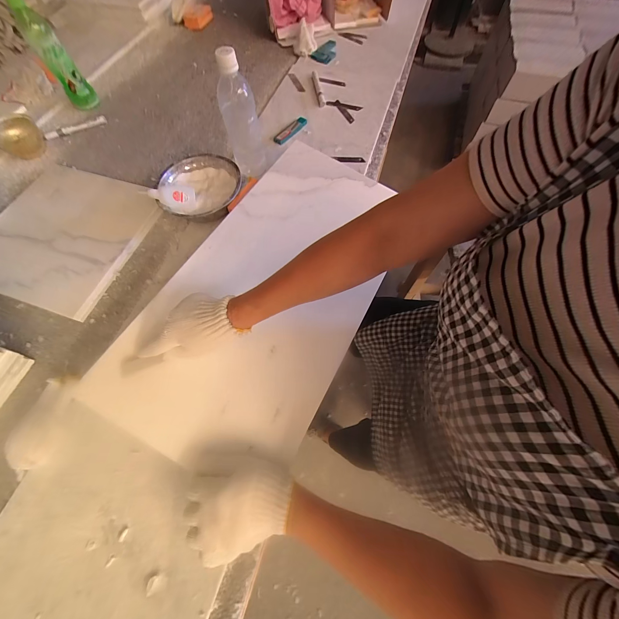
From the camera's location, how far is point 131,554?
327 millimetres

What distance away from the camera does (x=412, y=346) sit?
0.52 m

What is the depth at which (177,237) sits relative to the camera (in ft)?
1.74

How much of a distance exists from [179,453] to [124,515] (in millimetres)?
105

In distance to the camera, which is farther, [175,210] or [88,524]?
[175,210]

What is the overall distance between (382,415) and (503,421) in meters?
0.40

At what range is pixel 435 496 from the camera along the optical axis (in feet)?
1.38

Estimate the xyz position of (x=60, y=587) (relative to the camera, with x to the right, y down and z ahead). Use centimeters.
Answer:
(-29.8, 33.3, 31.8)

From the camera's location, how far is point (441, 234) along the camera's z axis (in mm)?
268

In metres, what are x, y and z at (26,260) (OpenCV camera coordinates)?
(-0.524, -0.091, 0.493)

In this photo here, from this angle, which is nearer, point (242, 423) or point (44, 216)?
point (242, 423)

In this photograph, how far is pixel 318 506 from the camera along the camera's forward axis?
0.996 feet

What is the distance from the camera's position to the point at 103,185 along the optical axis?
0.57 m

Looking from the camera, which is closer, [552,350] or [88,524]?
[552,350]

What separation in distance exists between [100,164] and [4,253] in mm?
276

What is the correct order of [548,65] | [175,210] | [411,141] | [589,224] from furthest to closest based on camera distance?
1. [411,141]
2. [548,65]
3. [175,210]
4. [589,224]

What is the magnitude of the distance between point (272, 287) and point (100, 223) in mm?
442

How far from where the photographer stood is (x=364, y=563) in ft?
0.84

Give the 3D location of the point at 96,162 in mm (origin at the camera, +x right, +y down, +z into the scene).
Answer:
(-497, -344, 621)

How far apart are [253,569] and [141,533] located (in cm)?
14.9

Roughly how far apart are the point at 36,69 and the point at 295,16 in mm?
741

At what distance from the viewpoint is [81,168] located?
24.05 inches

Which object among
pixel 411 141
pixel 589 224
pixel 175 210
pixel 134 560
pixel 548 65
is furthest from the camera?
pixel 411 141
